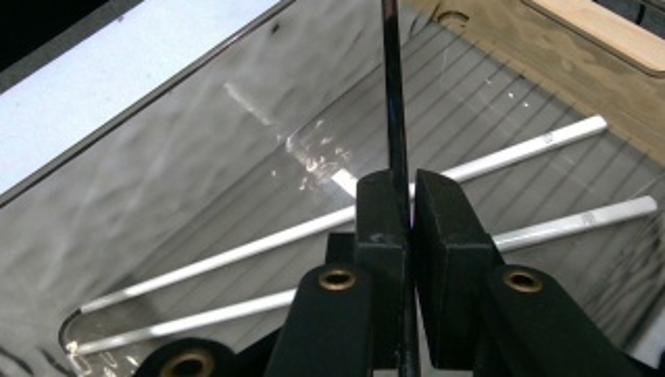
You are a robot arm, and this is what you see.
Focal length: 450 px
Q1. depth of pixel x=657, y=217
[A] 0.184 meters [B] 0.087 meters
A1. [A]

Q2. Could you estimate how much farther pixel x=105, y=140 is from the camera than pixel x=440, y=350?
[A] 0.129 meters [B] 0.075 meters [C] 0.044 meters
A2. [B]

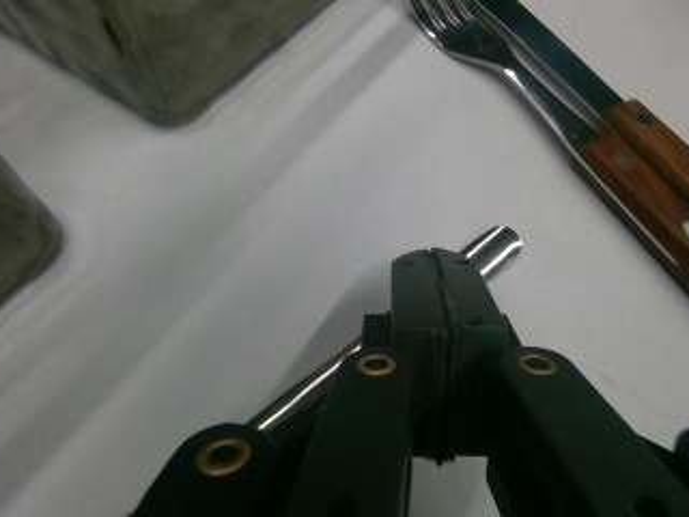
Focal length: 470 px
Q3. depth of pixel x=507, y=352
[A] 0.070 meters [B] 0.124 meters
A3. [A]

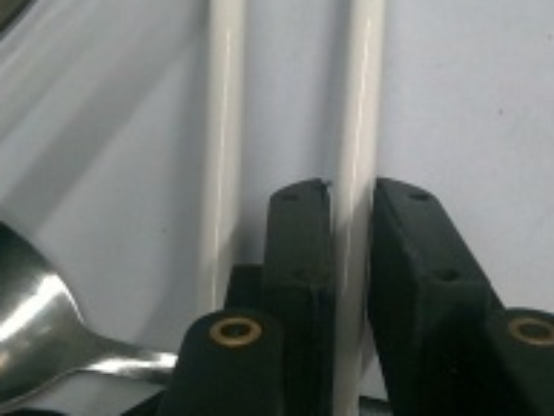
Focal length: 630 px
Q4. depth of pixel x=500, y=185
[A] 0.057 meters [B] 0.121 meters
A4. [B]

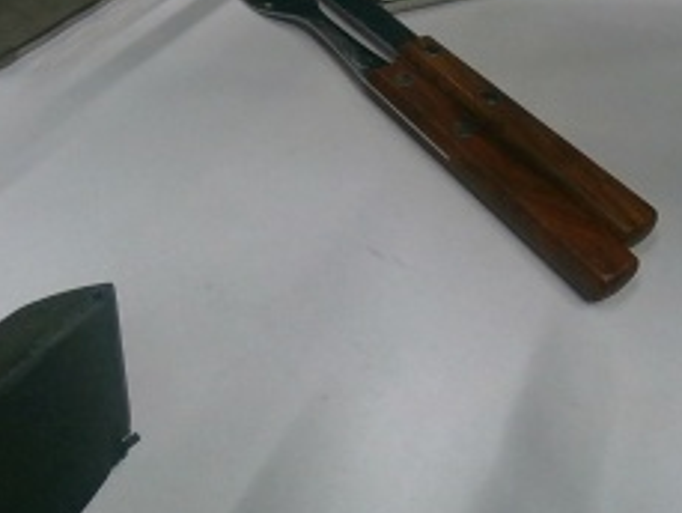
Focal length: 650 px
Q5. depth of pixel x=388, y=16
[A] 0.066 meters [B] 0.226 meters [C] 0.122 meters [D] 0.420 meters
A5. [B]

